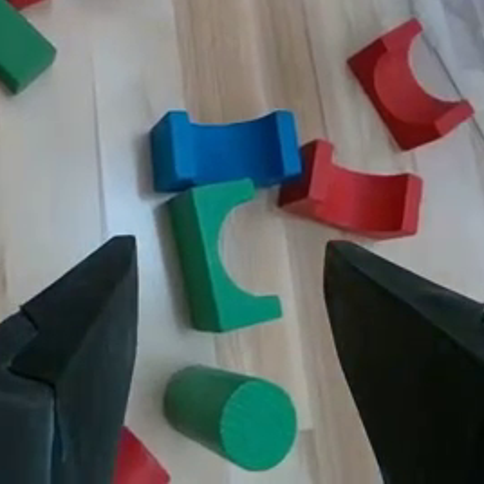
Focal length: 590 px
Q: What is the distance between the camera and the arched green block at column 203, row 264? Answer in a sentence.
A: From where the picture was taken, the arched green block at column 203, row 264 is about 24.2 cm away.
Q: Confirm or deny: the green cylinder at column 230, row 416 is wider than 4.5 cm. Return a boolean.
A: False
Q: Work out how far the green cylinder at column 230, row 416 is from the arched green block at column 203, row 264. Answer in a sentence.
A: A string stretched from the green cylinder at column 230, row 416 to the arched green block at column 203, row 264 would measure 6.4 cm.
